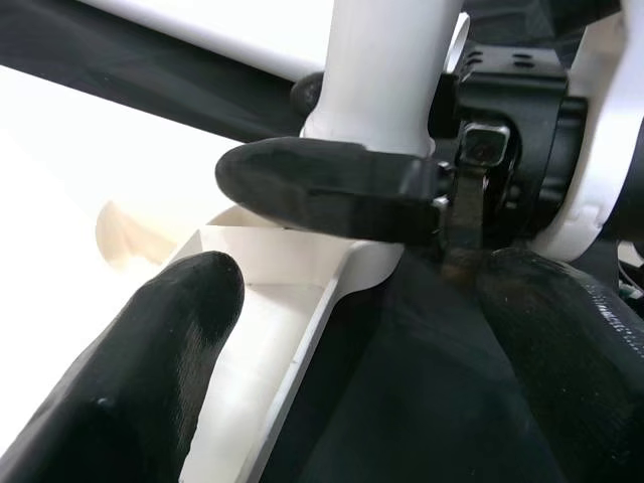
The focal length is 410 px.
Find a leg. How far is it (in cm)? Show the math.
Location: (382, 70)
Edges: (327, 55), (437, 80)
Span in the image = √((437 − 327)² + (80 − 55)²) = 113 px
Real span ≈ 3.6 cm
Depth = focal length × real span ÷ span in the image = 410 × 3.6 ÷ 113 = 13.1 cm
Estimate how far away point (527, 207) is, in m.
0.111
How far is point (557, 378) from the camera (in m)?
0.069
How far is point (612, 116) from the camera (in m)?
0.097
